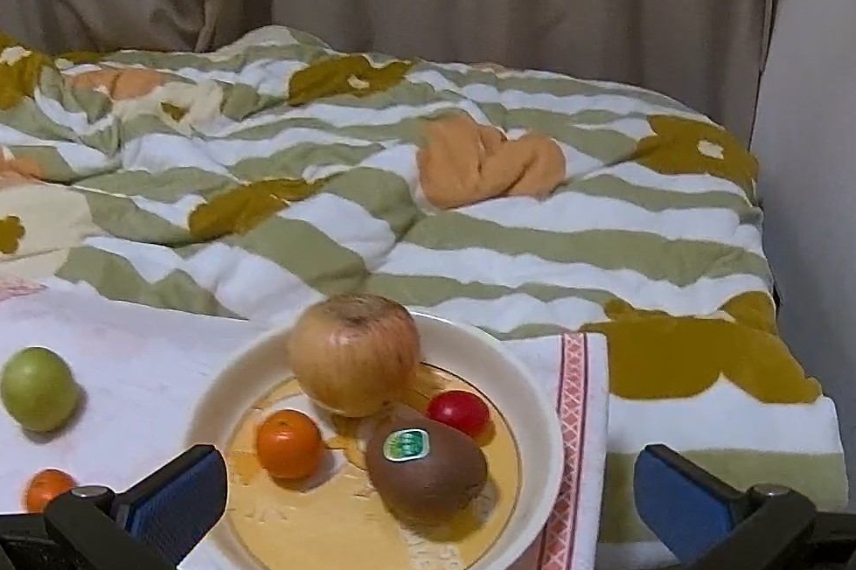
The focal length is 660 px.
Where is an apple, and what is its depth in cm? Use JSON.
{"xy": [357, 355], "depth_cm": 33.5}
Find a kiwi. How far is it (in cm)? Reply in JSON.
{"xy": [430, 474], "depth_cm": 29.9}
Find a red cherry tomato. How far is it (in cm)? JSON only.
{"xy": [459, 413], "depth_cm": 35.0}
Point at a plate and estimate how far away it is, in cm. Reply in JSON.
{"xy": [525, 387], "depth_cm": 35.8}
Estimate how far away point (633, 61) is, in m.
1.37
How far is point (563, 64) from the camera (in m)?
1.39
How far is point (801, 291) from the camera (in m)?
0.96
